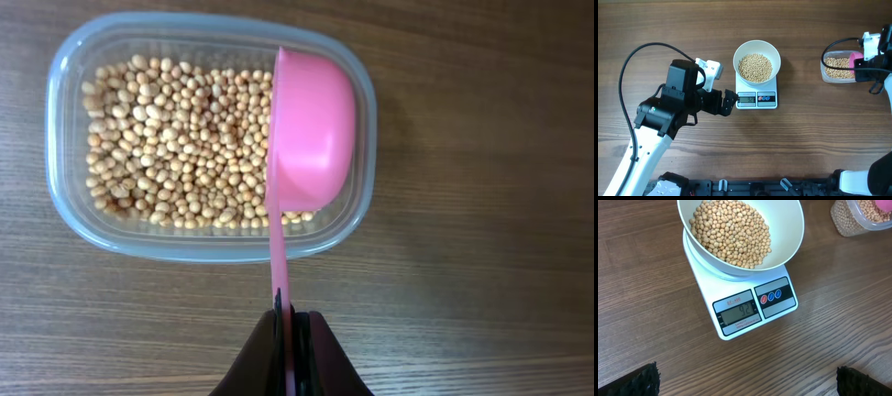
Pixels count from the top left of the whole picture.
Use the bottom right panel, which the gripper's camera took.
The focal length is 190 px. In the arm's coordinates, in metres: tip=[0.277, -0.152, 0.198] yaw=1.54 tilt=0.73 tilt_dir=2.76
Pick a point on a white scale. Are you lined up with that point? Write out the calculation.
White scale: at (755, 307)
Spot straight below the gripper: (710, 357)
Offset right in the picture ≈ 0.067 m
Offset up in the picture ≈ 0.081 m
Picture right, in the arm's axes = (cos(yaw), sin(yaw)) = (cos(1.54), sin(1.54)) = (0.031, 1.000)
Picture up, in the arm's axes = (-sin(yaw), cos(yaw)) = (-1.000, 0.031)
Move = offset right · picture right + offset up · picture up = 0.067 · (0.031, 1.000) + 0.081 · (-1.000, 0.031) = (-0.079, 0.070) m
New position = tip + move = (0.277, -0.152) + (-0.079, 0.070) = (0.198, -0.082) m
Distance to move = √((-0.079)² + 0.070²) = 0.106 m
Lined up (within 0.02 m)? 0.106 ≥ 0.02, so no
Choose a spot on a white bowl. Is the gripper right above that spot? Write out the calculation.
White bowl: at (791, 235)
Spot straight below the gripper: (710, 357)
Offset right in the picture ≈ 0.099 m
Offset up in the picture ≈ 0.177 m
Picture right, in the arm's axes = (cos(yaw), sin(yaw)) = (cos(1.54), sin(1.54)) = (0.031, 1.000)
Picture up, in the arm's axes = (-sin(yaw), cos(yaw)) = (-1.000, 0.031)
Move = offset right · picture right + offset up · picture up = 0.099 · (0.031, 1.000) + 0.177 · (-1.000, 0.031) = (-0.174, 0.104) m
New position = tip + move = (0.277, -0.152) + (-0.174, 0.104) = (0.103, -0.048) m
Distance to move = √((-0.174)² + 0.104²) = 0.203 m
Lined up (within 0.02 m)? 0.203 ≥ 0.02, so no
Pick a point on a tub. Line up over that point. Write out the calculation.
Tub: at (847, 221)
Spot straight below the gripper: (710, 357)
Offset right in the picture ≈ 0.257 m
Offset up in the picture ≈ 0.271 m
Picture right, in the arm's axes = (cos(yaw), sin(yaw)) = (cos(1.54), sin(1.54)) = (0.031, 1.000)
Picture up, in the arm's axes = (-sin(yaw), cos(yaw)) = (-1.000, 0.031)
Move = offset right · picture right + offset up · picture up = 0.257 · (0.031, 1.000) + 0.271 · (-1.000, 0.031) = (-0.263, 0.265) m
New position = tip + move = (0.277, -0.152) + (-0.263, 0.265) = (0.014, 0.113) m
Distance to move = √((-0.263)² + 0.265²) = 0.373 m
Lined up to begin with (within 0.02 m)? 0.373 ≥ 0.02, so no
